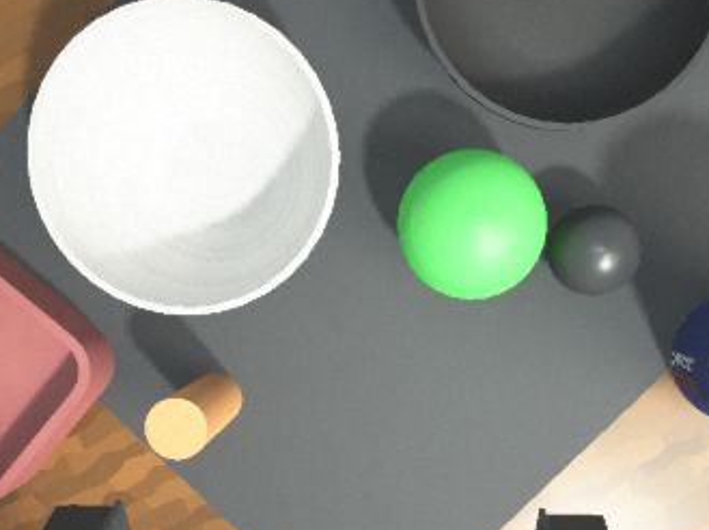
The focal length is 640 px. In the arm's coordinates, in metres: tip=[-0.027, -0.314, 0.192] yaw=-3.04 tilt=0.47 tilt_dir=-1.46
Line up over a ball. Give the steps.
Ball: at (473, 225)
Spot straight below the gripper: (385, 333)
Error right in the image ≈ 0.037 m
Error up in the image ≈ 0.053 m
Image right, in the arm's axes = (cos(yaw), sin(yaw)) = (cos(-3.04), sin(-3.04)) = (-0.995, -0.101)
Image up, in the arm's axes = (-sin(yaw), cos(yaw)) = (0.101, -0.995)
Move = error right * image right + error up * image up = 0.037 * (-0.995, -0.101) + 0.053 * (0.101, -0.995) = (-0.031, -0.056) m
New position = tip + move = (-0.027, -0.314) + (-0.031, -0.056) = (-0.058, -0.370) m
Length of the move = sqrt((-0.031)^2 + (-0.056)^2) = 0.064 m
Lined up before moving (within 0.02 m)? 0.064 >= 0.02, so no
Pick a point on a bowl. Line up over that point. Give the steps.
Bowl: at (184, 156)
Spot straight below the gripper: (385, 333)
Error right in the image ≈ -0.102 m
Error up in the image ≈ 0.088 m
Image right, in the arm's axes = (cos(yaw), sin(yaw)) = (cos(-3.04), sin(-3.04)) = (-0.995, -0.101)
Image up, in the arm's axes = (-sin(yaw), cos(yaw)) = (0.101, -0.995)
Move = error right * image right + error up * image up = -0.102 * (-0.995, -0.101) + 0.088 * (0.101, -0.995) = (0.110, -0.077) m
New position = tip + move = (-0.027, -0.314) + (0.110, -0.077) = (0.083, -0.391) m
Length of the move = sqrt(0.110^2 + (-0.077)^2) = 0.134 m
Lined up before moving (within 0.02 m)? 0.134 >= 0.02, so no
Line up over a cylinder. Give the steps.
Cylinder: at (192, 416)
Spot straight below the gripper: (385, 333)
Error right in the image ≈ -0.080 m
Error up in the image ≈ -0.030 m
Image right, in the arm's axes = (cos(yaw), sin(yaw)) = (cos(-3.04), sin(-3.04)) = (-0.995, -0.101)
Image up, in the arm's axes = (-sin(yaw), cos(yaw)) = (0.101, -0.995)
Move = error right * image right + error up * image up = -0.080 * (-0.995, -0.101) + (-0.030) * (0.101, -0.995) = (0.077, 0.038) m
New position = tip + move = (-0.027, -0.314) + (0.077, 0.038) = (0.050, -0.276) m
Length of the move = sqrt(0.077^2 + 0.038^2) = 0.086 m
Lined up before moving (within 0.02 m)? 0.086 >= 0.02, so no
